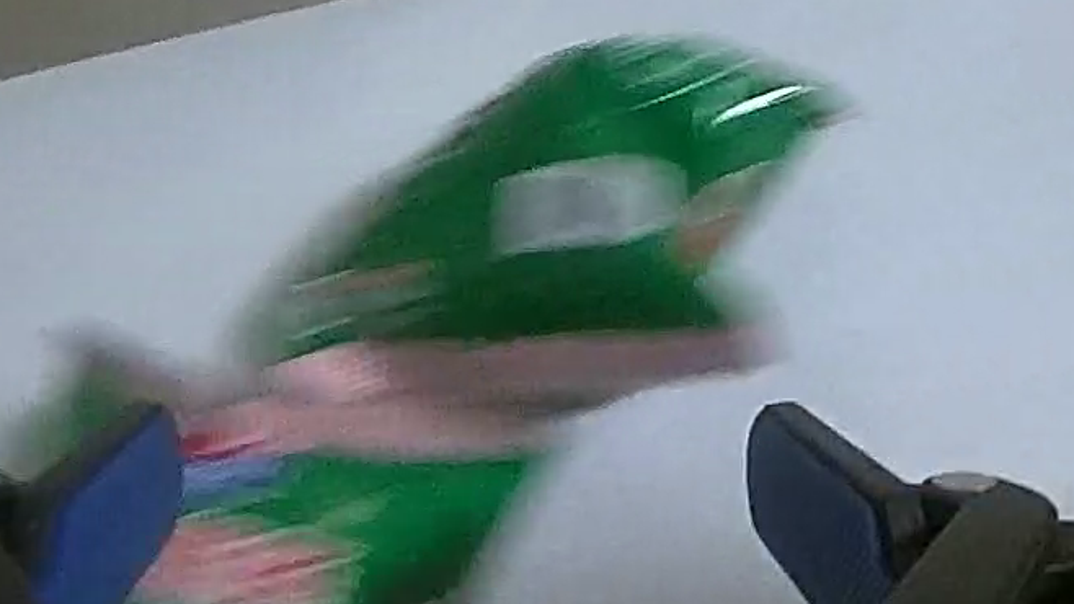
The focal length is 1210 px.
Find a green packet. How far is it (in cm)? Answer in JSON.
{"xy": [541, 255], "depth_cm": 24.5}
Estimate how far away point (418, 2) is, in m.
0.464
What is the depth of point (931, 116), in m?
0.376
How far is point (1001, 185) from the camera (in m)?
0.341
